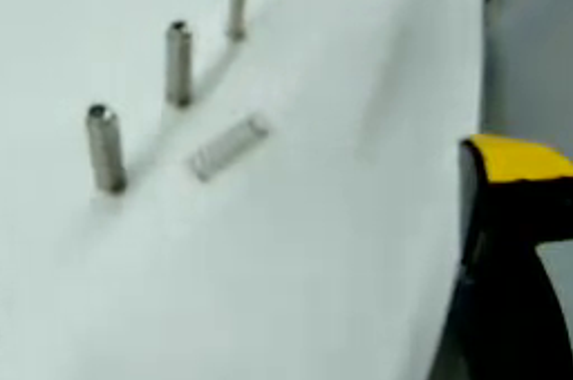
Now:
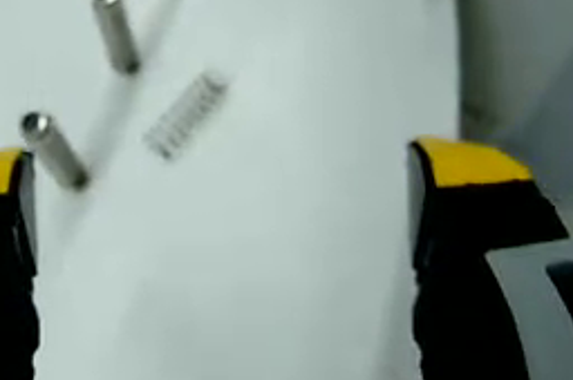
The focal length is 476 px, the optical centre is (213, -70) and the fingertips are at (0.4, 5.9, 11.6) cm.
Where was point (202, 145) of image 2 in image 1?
[239, 177]
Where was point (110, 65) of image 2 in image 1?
[165, 96]
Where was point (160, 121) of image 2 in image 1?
[202, 150]
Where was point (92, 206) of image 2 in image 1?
[128, 211]
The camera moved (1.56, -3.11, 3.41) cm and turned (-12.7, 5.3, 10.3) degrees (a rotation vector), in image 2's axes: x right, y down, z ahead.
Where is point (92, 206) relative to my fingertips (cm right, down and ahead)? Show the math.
Match in image 1: (128, 211)
Lens distortion: large, but it mostly cancels out here
With the camera's turn undone = (128, 211) rotated by (12.7, -5.3, -10.3) degrees = (131, 100)
Parallax in y = 100 - 206 = -106 px
Pixels from centre = 100 - (-70) = 170 px
Depth = (focal length · move down - pixels from centre · move ahead) / parallax = (476 · (-3.11) - 170 · 3.41) / (-106) = (-1480.36 - 579.7) / (-106) = -2060.06 / (-106) = 19.4 cm
Right of the camera ≈ -5.7 cm
Down from the camera ≈ 13.2 cm
Offset = (right, down, depth) - fingertips = (-5.7, 13.2, 19.4) - (0.4, 5.9, 11.6) = (-6.1, 7.3, 7.8) cm
Between the fingers? no
